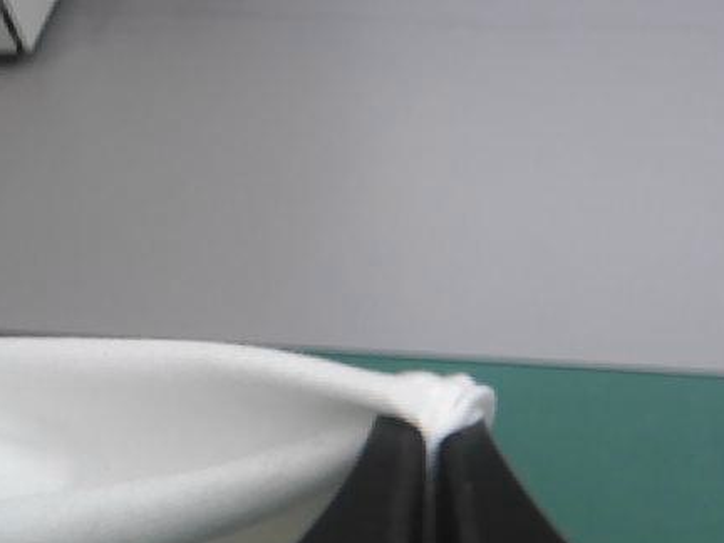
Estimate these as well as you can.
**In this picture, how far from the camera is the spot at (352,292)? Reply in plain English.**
I'd estimate 56.5 cm.

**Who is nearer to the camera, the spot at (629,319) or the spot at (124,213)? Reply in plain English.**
Going with the spot at (629,319).

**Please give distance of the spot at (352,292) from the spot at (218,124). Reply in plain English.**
That's roughly 21.3 cm.

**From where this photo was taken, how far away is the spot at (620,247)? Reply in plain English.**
It's 57.4 cm away.

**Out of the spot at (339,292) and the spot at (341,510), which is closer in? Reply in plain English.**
Pretty sure it's the spot at (341,510).

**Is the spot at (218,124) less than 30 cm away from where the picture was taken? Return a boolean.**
False

